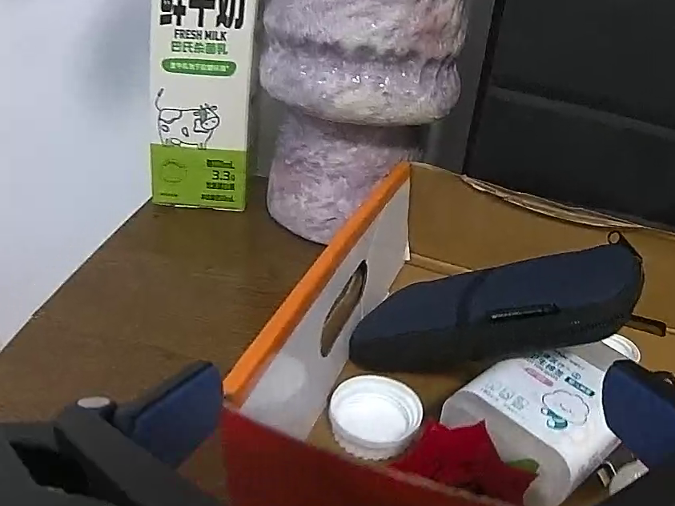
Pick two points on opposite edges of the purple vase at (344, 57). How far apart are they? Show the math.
Actual size ~ 12.2 cm
Endpoints: (264, 46), (456, 73)
Size in the image = sqrt((456 - 264)**2 + (73 - 46)**2) = 194 px
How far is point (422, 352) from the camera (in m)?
0.272
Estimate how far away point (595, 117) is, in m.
0.352
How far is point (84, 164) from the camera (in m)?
0.537
